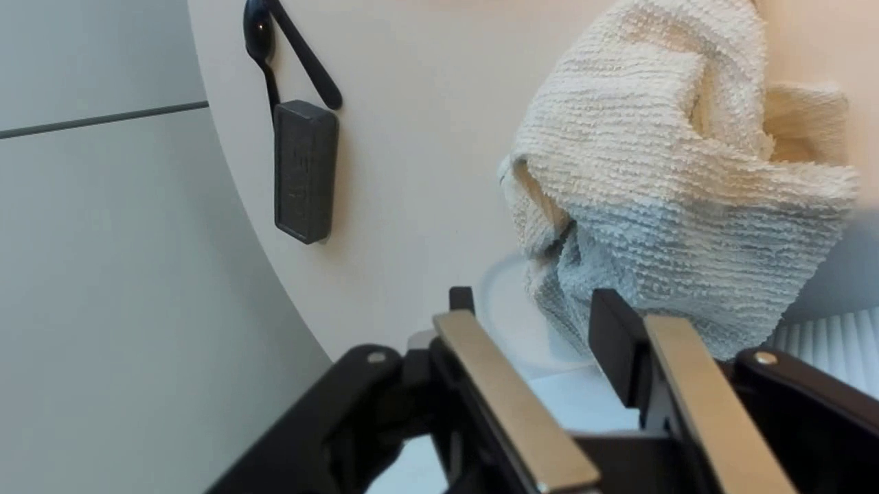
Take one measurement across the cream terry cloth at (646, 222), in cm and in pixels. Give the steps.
Real size ≈ 19.0 cm
Opposite edges: (565, 333), (767, 57)
Size in the image = √((767 − 565)² + (333 − 57)²) = 342 px
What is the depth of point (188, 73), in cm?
84.6
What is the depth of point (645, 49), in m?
0.249
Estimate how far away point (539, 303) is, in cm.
34.4
